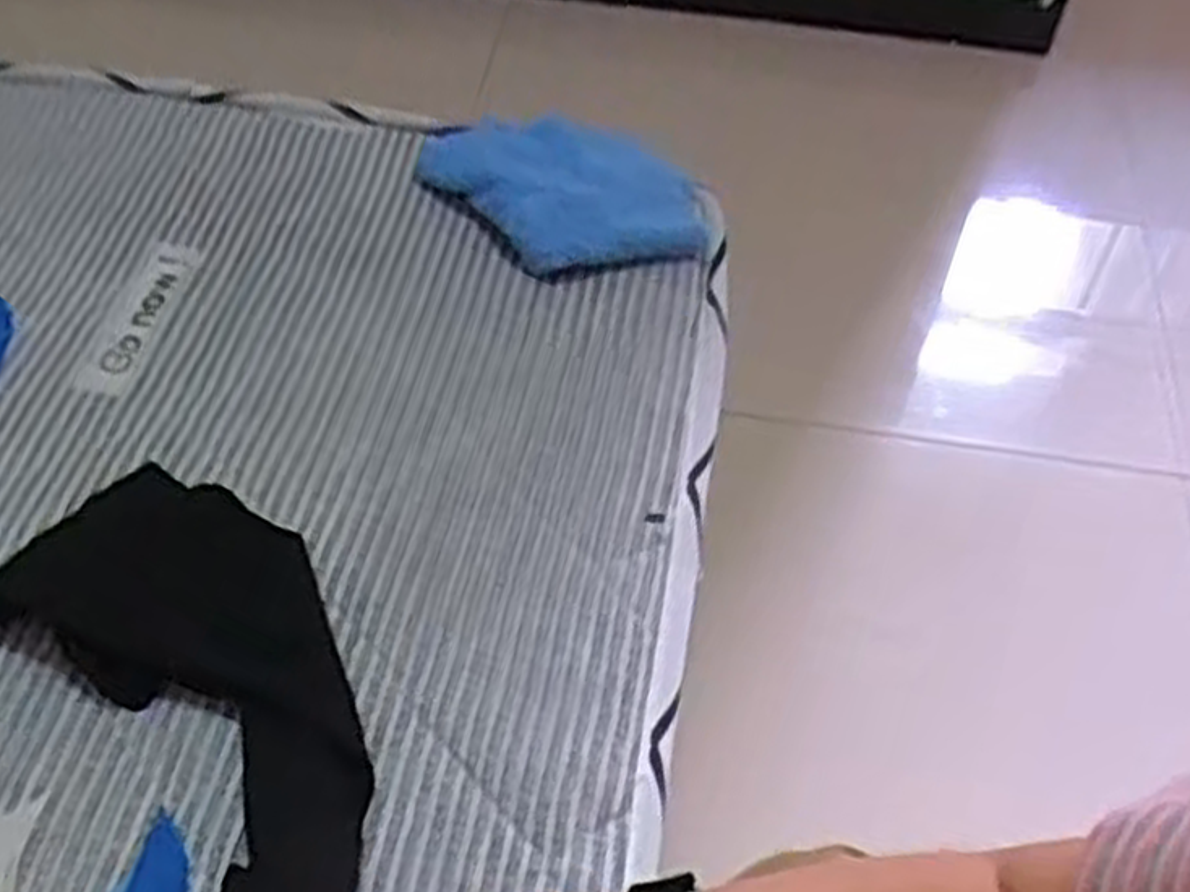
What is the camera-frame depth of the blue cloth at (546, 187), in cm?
75.9
